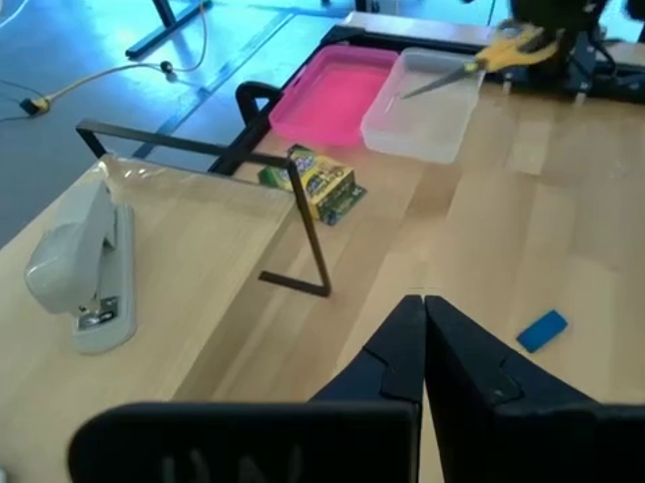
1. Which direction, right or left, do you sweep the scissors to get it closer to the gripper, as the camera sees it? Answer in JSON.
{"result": "left"}
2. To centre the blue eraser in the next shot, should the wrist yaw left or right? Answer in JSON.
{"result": "right"}
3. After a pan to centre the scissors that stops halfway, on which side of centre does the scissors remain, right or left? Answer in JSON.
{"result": "right"}
